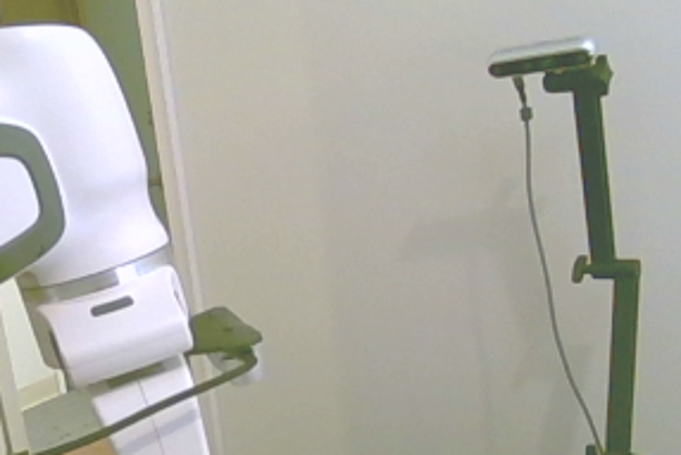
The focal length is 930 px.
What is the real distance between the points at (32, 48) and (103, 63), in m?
0.039
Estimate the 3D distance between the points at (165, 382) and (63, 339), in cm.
5.5
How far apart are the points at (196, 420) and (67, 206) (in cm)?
12.2
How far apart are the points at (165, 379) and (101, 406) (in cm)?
3.2
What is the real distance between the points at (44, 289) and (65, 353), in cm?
5.5
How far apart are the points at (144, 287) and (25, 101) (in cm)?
10.6
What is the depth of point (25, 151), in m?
0.428
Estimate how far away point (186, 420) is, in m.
0.435
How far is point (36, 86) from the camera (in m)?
0.446
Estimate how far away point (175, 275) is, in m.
0.483
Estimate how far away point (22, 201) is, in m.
0.428
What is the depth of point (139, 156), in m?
0.480
